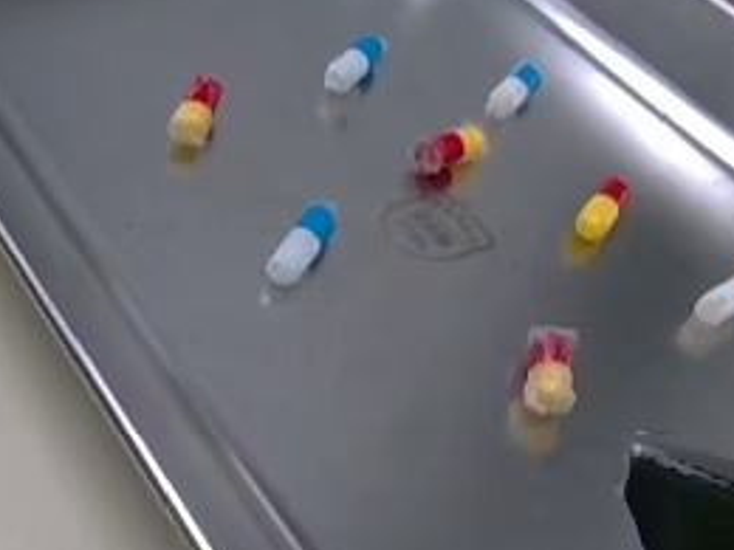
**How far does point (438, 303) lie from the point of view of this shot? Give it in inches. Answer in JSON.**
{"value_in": 9.6}

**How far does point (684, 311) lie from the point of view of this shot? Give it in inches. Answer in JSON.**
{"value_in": 10.4}

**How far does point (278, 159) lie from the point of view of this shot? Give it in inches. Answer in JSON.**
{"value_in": 10.4}

